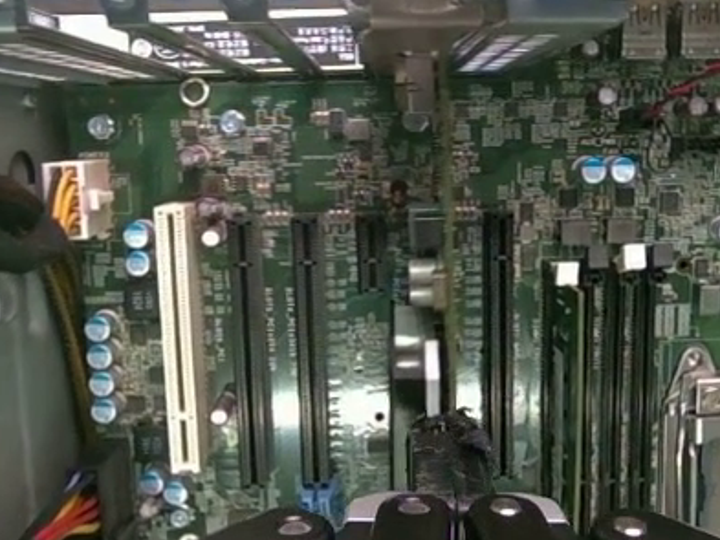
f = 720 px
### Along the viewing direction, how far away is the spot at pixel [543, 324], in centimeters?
Approx. 23.6 centimeters.

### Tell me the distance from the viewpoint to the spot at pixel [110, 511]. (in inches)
Approx. 9.2 inches.

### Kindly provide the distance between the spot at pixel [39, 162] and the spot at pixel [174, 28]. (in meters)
Approx. 0.114 meters.

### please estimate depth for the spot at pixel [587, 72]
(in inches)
Approx. 8.7 inches.

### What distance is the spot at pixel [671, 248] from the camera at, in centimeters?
Approx. 22.0 centimeters.

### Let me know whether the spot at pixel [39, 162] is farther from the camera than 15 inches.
No.

